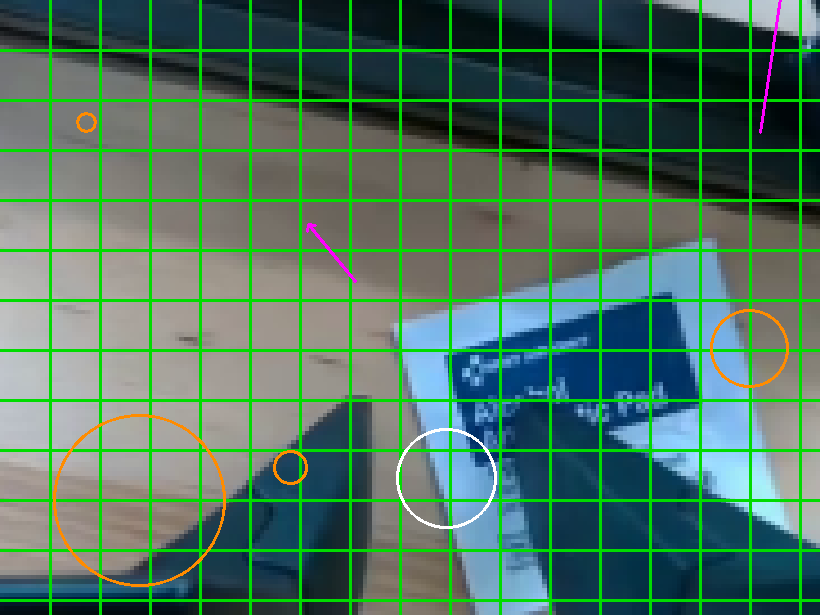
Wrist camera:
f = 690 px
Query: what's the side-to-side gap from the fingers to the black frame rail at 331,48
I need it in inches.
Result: About 0.7 inches to the left, I think.
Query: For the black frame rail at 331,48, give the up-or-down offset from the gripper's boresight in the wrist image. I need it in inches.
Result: Shift 2.2 inches up to line up.
